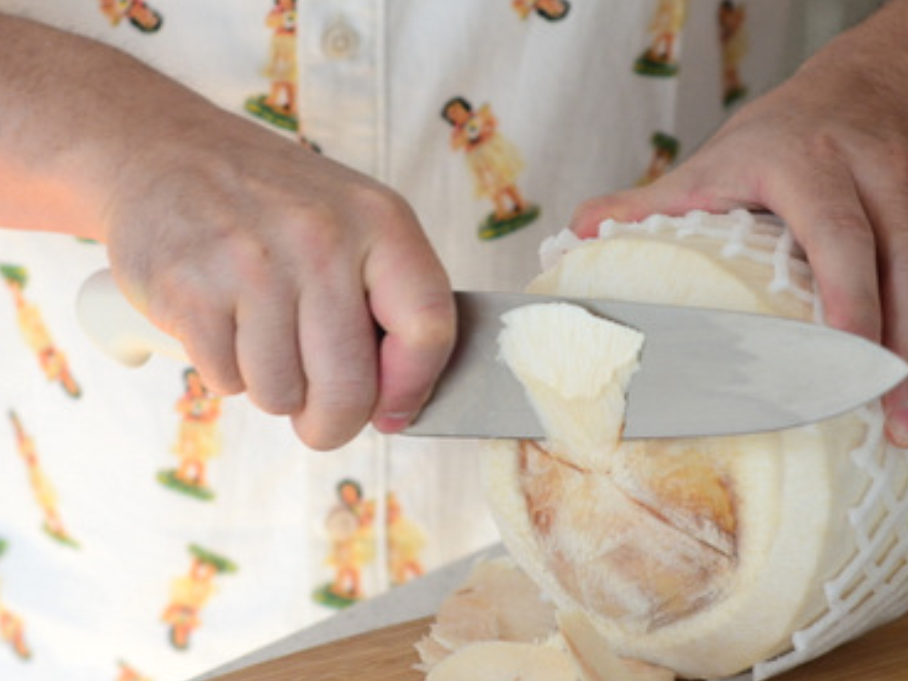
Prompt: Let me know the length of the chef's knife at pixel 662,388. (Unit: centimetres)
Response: Roughly 26.6 cm

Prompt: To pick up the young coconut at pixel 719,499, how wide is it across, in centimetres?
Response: Roughly 13.0 cm

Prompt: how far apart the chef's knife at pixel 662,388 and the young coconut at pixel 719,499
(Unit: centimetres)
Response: Roughly 4.3 cm

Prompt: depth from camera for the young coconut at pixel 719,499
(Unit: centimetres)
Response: Roughly 97.7 cm

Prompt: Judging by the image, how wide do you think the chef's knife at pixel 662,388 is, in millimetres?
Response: Roughly 42 mm

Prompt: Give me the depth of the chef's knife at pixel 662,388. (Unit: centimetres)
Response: Roughly 96.7 cm

